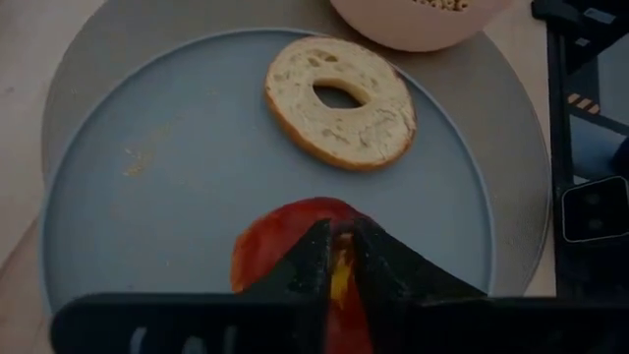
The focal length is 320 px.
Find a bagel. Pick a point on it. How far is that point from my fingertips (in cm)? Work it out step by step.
Where the fingertips would meet: at (346, 236), depth ≈ 11.0 cm
Bagel: at (359, 138), depth ≈ 21.5 cm
Ahead = object depth - fingertip depth = 21.5 - 11.0 = 10.5 cm
Right of the fingertips ≈ 1.8 cm
Down from the fingertips ≈ -4.7 cm
Total distance = √(ahead² + right² + down²) = √(10.5² + 1.8² + (-4.7)²) = 11.6 cm
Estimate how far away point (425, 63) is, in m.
0.279
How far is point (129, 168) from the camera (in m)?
0.194
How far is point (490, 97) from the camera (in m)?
0.280
